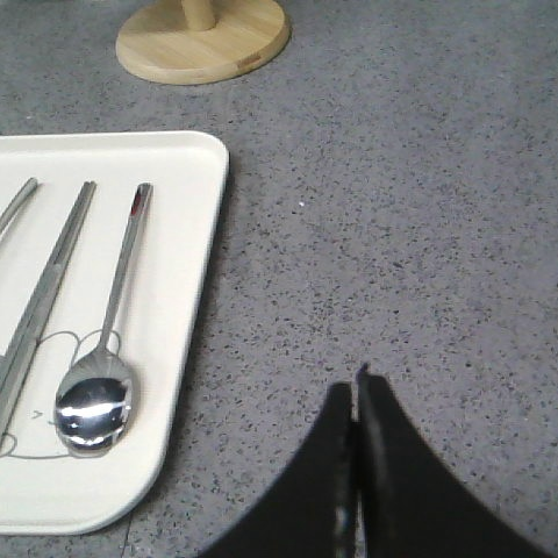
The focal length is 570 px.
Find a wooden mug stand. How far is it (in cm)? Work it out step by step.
Pixel: (174, 41)
Edges: (116, 42), (286, 42)
Size in the image = 286 - 116 = 170 px
Physical size ~ 14.3 cm
Distance = focal length * physical size / size in the image = 570 * 14.3 / 170 = 47.9 cm
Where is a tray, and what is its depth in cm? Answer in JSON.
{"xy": [38, 488], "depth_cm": 25.6}
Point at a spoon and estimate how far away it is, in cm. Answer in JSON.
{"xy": [94, 392], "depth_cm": 27.4}
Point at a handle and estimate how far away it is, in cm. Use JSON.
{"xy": [141, 198], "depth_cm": 37.2}
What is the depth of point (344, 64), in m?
0.473
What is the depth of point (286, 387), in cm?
28.4
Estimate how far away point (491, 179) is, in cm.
37.6
